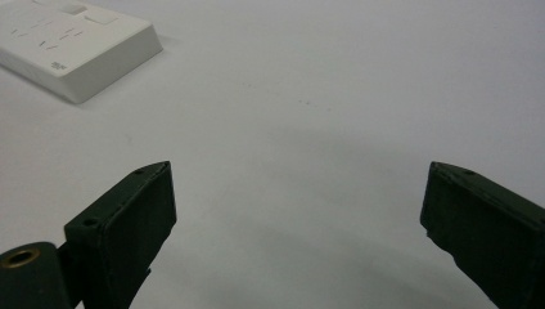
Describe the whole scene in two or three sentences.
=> Two dark gripper fingers reach in from the lower left and lower right over a plain, pale surface. A white electrical socket block or power strip lies partly in view at the top left. The area between the fingers is empty.
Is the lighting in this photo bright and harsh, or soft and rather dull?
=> The lighting is soft and rather dull, with only faint shadows on the surface.
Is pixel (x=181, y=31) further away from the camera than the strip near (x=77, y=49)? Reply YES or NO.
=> YES.
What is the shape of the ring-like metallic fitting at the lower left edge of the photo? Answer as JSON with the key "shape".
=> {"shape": "round"}
